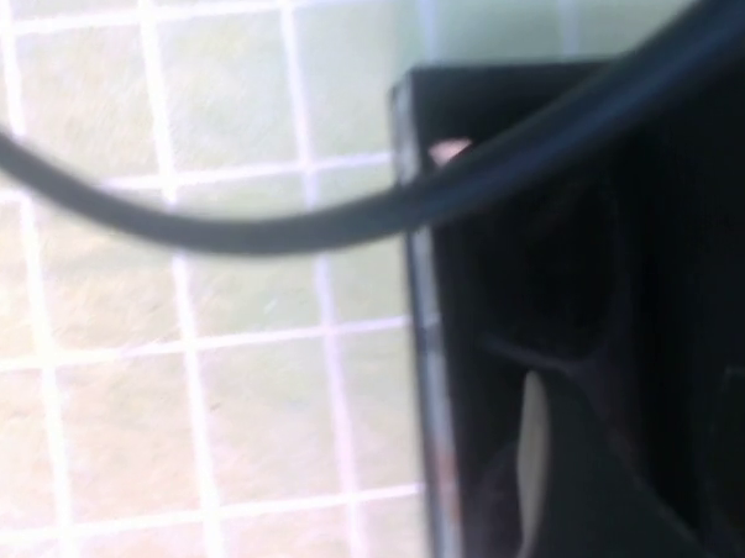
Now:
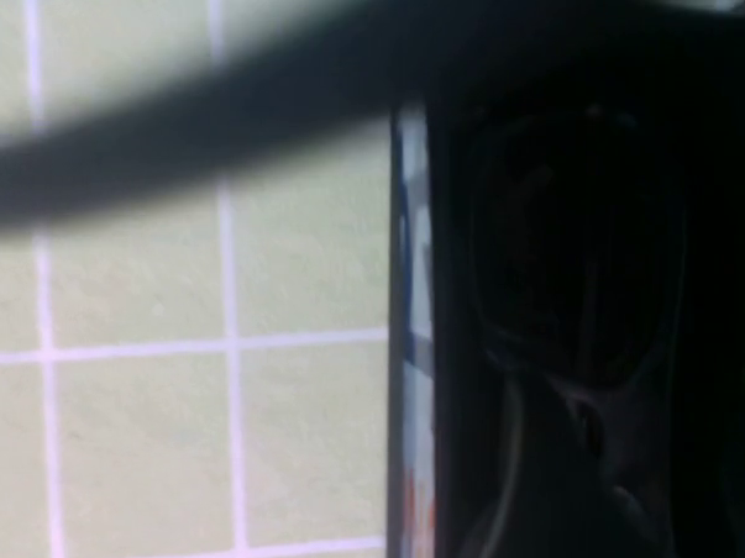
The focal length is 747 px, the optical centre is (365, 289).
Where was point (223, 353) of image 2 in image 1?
[322, 338]
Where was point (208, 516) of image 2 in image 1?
[320, 467]
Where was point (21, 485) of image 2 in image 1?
[175, 448]
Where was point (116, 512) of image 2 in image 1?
[249, 467]
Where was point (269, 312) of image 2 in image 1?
[358, 302]
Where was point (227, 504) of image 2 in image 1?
[335, 457]
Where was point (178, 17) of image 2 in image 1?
[272, 74]
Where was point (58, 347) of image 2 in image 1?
[196, 338]
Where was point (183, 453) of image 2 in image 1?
[298, 418]
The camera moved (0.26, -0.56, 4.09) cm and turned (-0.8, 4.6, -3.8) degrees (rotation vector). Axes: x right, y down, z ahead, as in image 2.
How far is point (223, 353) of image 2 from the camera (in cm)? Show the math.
In image 1: (322, 338)
Lens distortion: small
Corrected for the turn = (322, 338) rotated by (0.8, -4.6, 3.8) degrees = (259, 323)
Shift in x = 259 − 223 = 36 px
Pixels from centre = 259 − 365 = -106 px
Depth = (focal length × move right − pixels from centre × move ahead) ÷ shift = (747 × 0.26 − (-106) × 4.09) ÷ 36 = (194.22 − (-433.54)) ÷ 36 = 627.76 ÷ 36 = 17.4 cm
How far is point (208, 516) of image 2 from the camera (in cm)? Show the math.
In image 1: (320, 467)
Lens distortion: small
Corrected for the turn = (320, 467) rotated by (0.8, -4.6, 3.8) degrees = (248, 452)
Shift in y = 452 − 516 = -64 px
Pixels from centre = 452 − 289 = 163 px
Depth = (focal length × move down − pixels from centre × move ahead) ÷ shift = (747 × (-0.56) − 163 × 4.09) ÷ (-64) = (-418.32 − 666.67) ÷ (-64) = -1084.99 ÷ (-64) = 17.0 cm
